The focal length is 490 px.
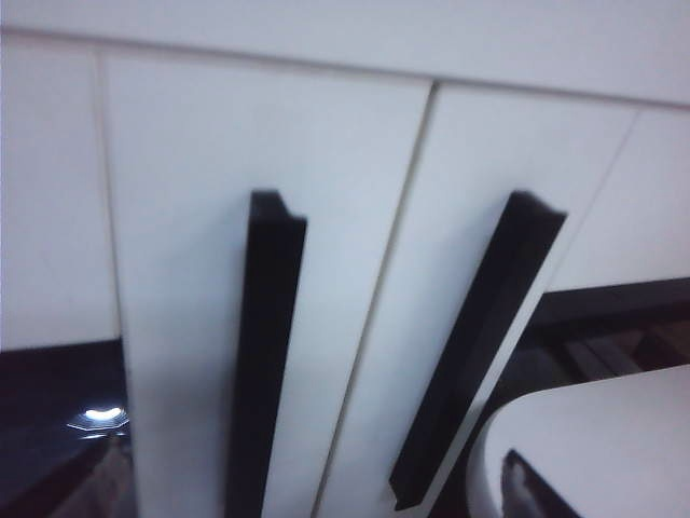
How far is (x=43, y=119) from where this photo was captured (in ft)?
0.286

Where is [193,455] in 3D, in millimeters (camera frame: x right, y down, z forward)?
(-51, 62, 156)

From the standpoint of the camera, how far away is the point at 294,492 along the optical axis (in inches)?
7.51

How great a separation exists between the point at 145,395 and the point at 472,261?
102mm

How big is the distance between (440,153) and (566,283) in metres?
0.085

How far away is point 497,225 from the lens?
0.466 ft

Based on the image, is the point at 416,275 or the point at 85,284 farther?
the point at 416,275

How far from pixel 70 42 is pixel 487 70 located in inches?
3.35

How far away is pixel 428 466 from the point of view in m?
0.193

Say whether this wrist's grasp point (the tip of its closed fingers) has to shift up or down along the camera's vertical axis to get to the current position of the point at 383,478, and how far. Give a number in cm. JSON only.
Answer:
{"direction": "down", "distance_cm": 5.5}

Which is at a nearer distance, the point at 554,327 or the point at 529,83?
the point at 529,83

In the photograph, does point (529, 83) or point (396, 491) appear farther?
point (396, 491)

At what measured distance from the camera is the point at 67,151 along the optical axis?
0.301ft

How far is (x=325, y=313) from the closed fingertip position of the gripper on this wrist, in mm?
51

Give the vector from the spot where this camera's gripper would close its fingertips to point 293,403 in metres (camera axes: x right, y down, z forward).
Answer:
(-0.010, 0.008, 0.063)

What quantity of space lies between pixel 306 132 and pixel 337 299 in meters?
0.051

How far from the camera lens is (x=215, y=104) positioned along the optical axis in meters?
0.096

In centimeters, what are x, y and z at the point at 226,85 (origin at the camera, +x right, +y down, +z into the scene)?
(-2.5, -3.4, 9.5)

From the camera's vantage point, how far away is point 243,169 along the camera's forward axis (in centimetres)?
10.6

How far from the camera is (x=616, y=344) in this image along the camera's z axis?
0.218 metres

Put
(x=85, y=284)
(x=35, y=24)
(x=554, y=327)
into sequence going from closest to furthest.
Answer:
(x=35, y=24) → (x=85, y=284) → (x=554, y=327)

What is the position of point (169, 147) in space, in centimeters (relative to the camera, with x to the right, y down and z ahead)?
(-3.7, -2.3, 9.8)

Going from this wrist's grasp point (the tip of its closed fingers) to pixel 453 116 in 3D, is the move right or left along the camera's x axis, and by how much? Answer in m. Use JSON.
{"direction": "right", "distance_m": 0.033}

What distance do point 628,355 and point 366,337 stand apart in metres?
0.144

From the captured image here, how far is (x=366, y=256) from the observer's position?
0.438 ft

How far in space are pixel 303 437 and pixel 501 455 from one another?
6.7 cm

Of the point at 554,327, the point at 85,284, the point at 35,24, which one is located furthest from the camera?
the point at 554,327
